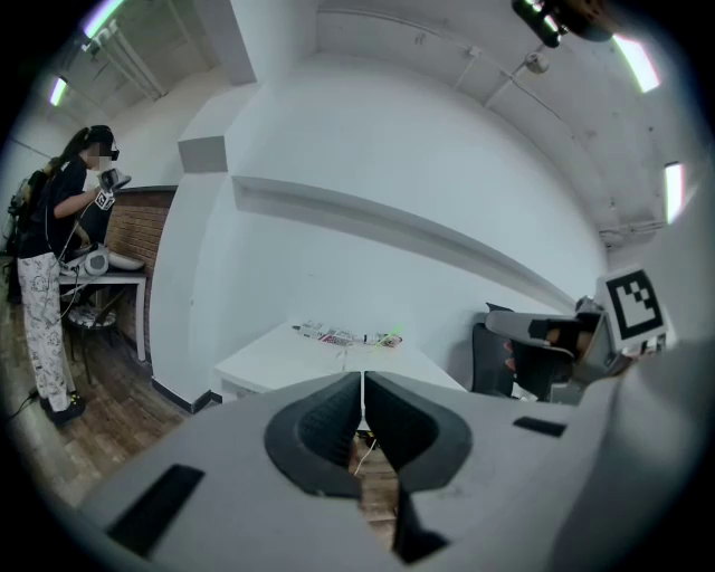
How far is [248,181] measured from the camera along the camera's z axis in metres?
0.783

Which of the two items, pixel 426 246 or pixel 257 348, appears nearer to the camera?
pixel 257 348

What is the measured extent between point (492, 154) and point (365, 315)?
155.2 centimetres

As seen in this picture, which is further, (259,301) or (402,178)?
(259,301)

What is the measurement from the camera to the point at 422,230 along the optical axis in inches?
39.37

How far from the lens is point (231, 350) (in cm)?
88.3

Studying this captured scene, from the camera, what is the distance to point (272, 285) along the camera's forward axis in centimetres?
90.9

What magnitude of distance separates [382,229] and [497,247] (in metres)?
0.765

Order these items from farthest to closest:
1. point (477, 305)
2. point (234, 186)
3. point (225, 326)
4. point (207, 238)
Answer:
point (477, 305)
point (225, 326)
point (234, 186)
point (207, 238)

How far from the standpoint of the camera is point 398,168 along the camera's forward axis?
816 mm

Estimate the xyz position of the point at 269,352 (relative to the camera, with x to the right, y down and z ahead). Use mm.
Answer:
(-302, 227, 513)

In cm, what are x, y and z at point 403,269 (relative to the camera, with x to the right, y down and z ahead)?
(27.2, -9.7, 99.0)

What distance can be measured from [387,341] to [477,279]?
0.785 meters

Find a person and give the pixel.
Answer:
(50, 279)

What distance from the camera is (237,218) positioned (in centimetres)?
88.1

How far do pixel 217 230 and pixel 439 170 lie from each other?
1.347 metres

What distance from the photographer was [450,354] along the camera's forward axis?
1.033 m

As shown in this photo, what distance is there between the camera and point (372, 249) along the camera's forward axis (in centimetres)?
96.9
